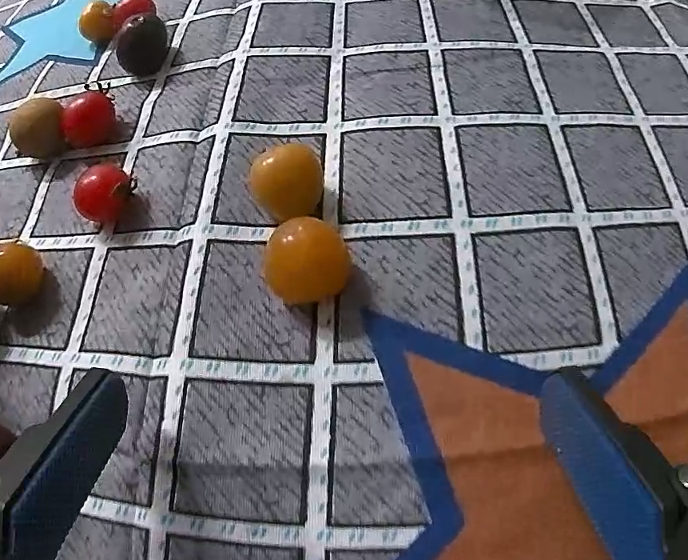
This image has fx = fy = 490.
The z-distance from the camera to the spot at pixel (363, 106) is 16.8 cm.
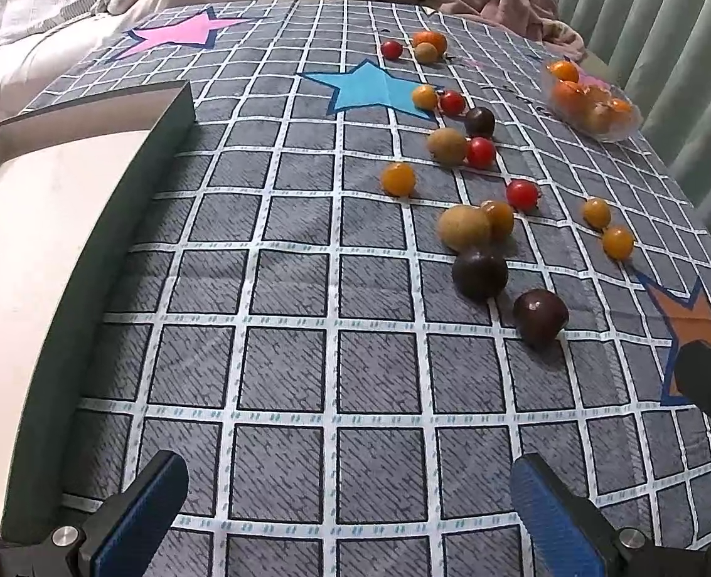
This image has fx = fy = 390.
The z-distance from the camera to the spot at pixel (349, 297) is 17.6 cm.
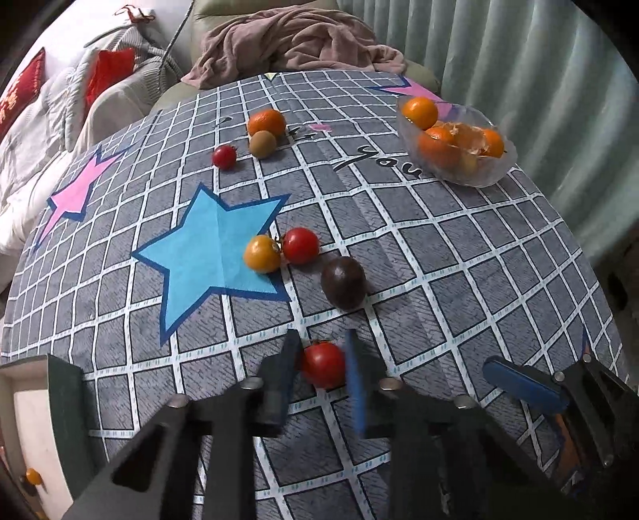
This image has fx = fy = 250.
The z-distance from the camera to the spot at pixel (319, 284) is 14.5 cm.
